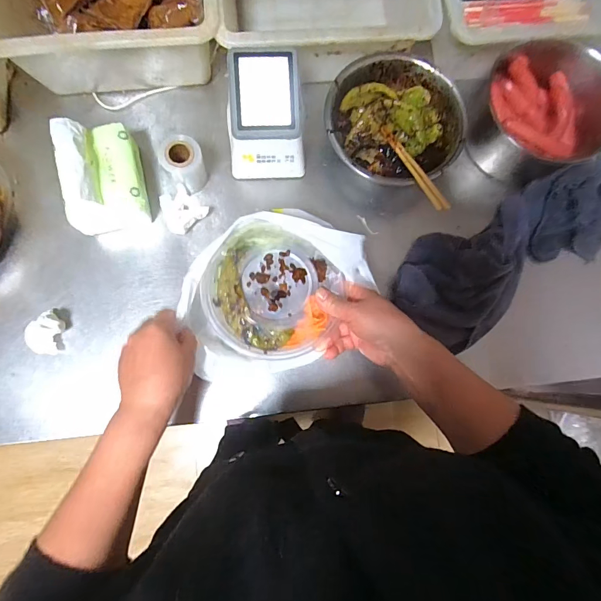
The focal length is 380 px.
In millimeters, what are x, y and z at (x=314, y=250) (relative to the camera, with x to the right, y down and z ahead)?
(16, -59, 447)

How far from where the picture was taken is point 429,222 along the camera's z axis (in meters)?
0.603

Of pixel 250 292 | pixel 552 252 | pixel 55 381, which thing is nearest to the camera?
pixel 250 292

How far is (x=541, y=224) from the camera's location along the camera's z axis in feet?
1.714

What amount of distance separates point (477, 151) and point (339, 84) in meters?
0.222

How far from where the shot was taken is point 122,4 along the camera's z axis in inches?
19.45

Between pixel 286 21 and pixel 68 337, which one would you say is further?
pixel 286 21

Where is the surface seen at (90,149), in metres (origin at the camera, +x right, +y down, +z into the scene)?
(-0.254, -0.183, 0.457)

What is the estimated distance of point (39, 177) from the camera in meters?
0.512

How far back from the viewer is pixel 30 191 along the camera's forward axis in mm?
512

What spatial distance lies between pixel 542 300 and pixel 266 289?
0.685 m

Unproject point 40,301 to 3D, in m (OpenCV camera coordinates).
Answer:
(-0.335, 0.002, 0.488)

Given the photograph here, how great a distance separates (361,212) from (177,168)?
25.4 centimetres

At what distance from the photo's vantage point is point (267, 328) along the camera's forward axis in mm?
436

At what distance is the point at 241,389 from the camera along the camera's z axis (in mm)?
1231

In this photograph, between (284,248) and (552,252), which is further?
(552,252)

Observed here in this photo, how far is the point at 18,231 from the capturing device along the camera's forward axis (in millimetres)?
508

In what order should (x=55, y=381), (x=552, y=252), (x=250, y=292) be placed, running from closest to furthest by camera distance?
(x=250, y=292) < (x=55, y=381) < (x=552, y=252)

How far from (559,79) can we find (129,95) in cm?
59.0

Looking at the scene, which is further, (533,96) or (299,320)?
(533,96)

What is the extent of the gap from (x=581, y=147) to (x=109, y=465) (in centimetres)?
65.8

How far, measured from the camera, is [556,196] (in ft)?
1.696

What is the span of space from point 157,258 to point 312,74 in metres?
0.331
